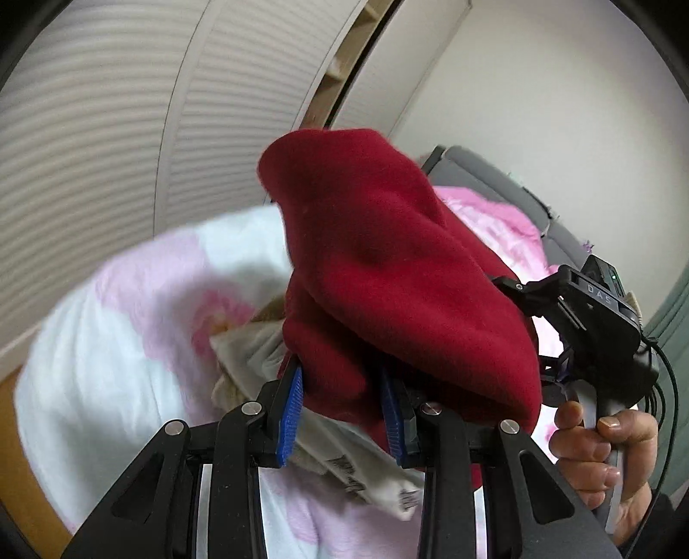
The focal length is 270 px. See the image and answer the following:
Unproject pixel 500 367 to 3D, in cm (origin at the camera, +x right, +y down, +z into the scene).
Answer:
(5.4, 2.6, 7.6)

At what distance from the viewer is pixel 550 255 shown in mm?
1375

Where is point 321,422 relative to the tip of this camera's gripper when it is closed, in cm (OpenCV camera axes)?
(-1.1, 4.3, 1.4)

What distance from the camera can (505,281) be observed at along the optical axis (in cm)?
17.0

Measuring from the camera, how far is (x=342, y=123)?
1.277 metres

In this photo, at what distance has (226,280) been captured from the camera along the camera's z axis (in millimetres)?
260

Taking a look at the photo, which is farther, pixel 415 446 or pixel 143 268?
pixel 143 268

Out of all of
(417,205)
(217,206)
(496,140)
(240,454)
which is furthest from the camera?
(496,140)

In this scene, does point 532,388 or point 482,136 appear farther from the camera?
point 482,136

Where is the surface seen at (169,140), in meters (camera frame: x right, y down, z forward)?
(-0.528, -0.468, 0.588)

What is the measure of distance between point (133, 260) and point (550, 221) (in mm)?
2197

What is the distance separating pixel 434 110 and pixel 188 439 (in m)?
2.331

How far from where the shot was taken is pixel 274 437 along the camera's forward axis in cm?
6.7

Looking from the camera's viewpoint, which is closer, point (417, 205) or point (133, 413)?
point (417, 205)

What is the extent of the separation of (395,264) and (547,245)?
1.951m

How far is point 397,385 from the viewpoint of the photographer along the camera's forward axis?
0.088 meters

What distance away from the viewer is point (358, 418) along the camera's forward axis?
0.107 m

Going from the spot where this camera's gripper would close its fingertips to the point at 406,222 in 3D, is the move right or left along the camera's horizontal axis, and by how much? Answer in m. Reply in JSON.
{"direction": "right", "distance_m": 0.025}

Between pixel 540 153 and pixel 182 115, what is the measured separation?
223.9cm

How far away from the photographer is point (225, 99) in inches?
25.45

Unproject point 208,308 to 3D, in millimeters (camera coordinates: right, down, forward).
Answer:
(-127, 16, 233)

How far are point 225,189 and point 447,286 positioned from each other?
1134 mm

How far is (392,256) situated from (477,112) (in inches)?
88.05

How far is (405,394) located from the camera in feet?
0.274

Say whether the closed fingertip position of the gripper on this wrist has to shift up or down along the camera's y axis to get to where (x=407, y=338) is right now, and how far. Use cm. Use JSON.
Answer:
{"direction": "up", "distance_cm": 2.0}

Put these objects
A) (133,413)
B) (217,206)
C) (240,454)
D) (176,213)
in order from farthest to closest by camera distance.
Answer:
(217,206) → (176,213) → (133,413) → (240,454)

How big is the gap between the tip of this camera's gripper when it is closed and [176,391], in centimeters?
14.7
